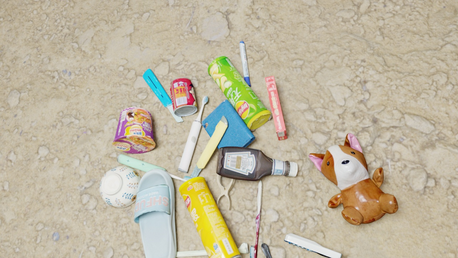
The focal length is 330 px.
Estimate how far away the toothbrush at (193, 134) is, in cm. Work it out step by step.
Opposite edges: (206, 96), (182, 172)
Real size parallel to the image plane ≈ 21.6 cm
Size in the image = sqrt((206 - 182)^2 + (172 - 96)^2) = 80 px
Depth = focal length * real size / size in the image = 330 * 21.6 / 80 = 89.1 cm
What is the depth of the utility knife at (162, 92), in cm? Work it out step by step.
Opposite edges: (145, 71), (180, 122)
Real size parallel to the image plane ≈ 18.0 cm
Size in the image = sqrt((180 - 145)^2 + (122 - 71)^2) = 62 px
Depth = focal length * real size / size in the image = 330 * 18.0 / 62 = 95.8 cm
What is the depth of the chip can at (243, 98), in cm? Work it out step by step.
Opposite edges: (214, 59), (262, 124)
Real size parallel to the image plane ≈ 21.8 cm
Size in the image = sqrt((262 - 214)^2 + (124 - 59)^2) = 81 px
Depth = focal length * real size / size in the image = 330 * 21.8 / 81 = 88.8 cm
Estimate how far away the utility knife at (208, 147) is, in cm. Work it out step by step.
Opposite edges: (226, 118), (195, 177)
Real size parallel to the image plane ≈ 17.1 cm
Size in the image = sqrt((226 - 195)^2 + (177 - 118)^2) = 67 px
Depth = focal length * real size / size in the image = 330 * 17.1 / 67 = 84.2 cm
